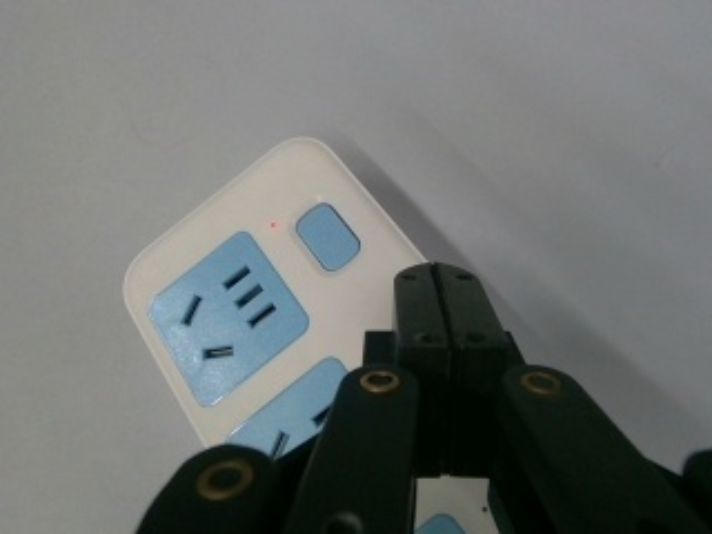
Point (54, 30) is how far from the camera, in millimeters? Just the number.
211

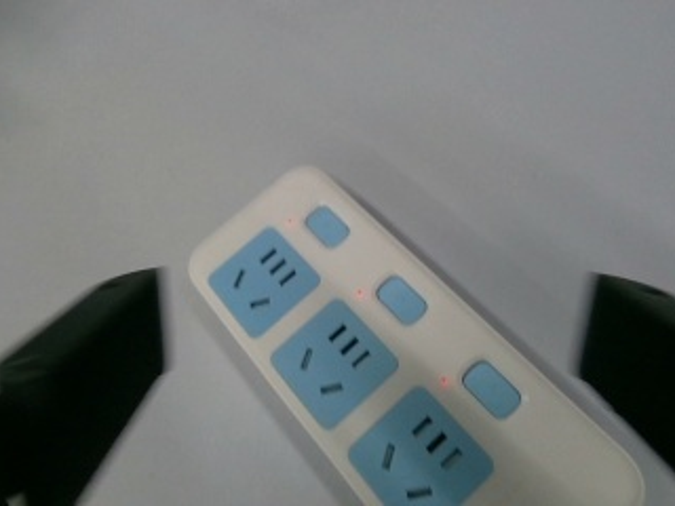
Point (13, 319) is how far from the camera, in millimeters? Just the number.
222

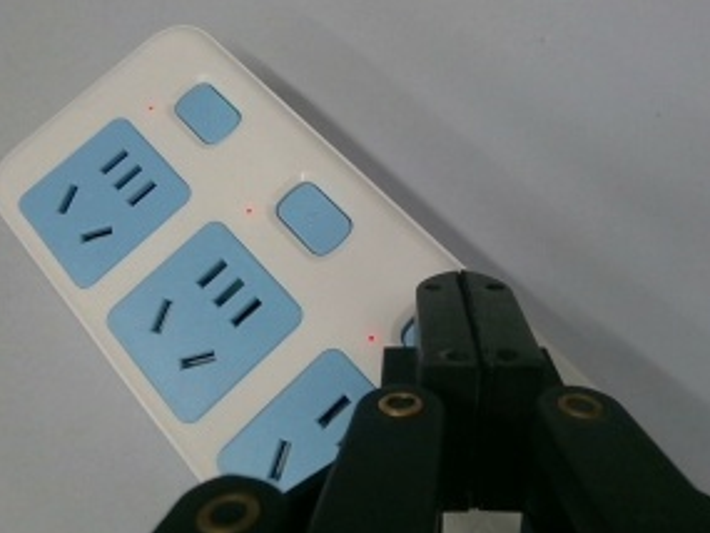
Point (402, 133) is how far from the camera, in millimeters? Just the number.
158

